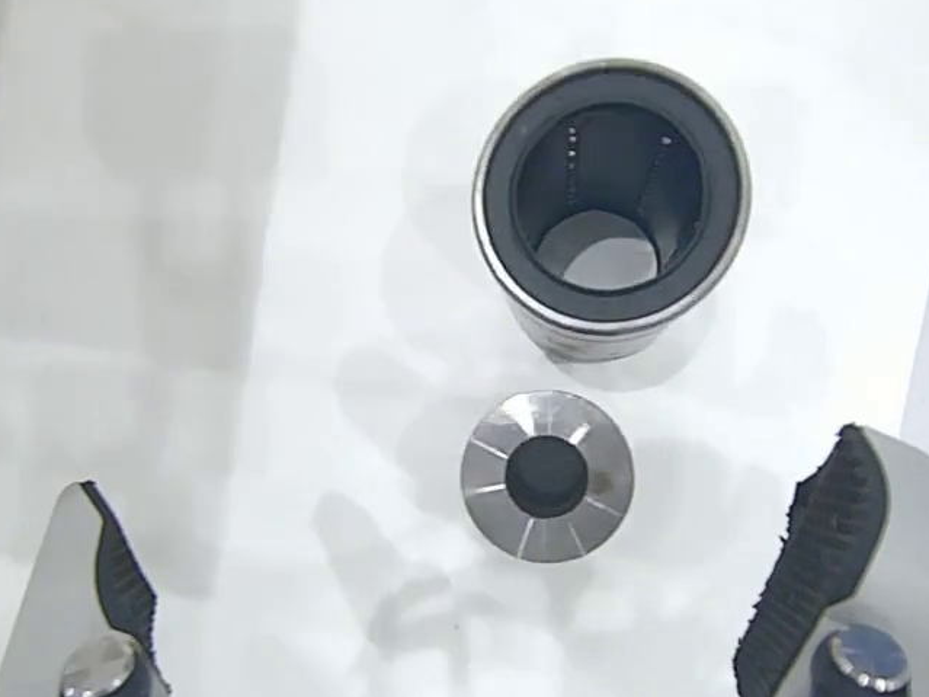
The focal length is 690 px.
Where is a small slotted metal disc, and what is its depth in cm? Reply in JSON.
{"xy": [547, 467], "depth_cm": 14.9}
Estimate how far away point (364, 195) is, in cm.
20.2
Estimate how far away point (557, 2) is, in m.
0.190
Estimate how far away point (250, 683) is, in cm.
21.2
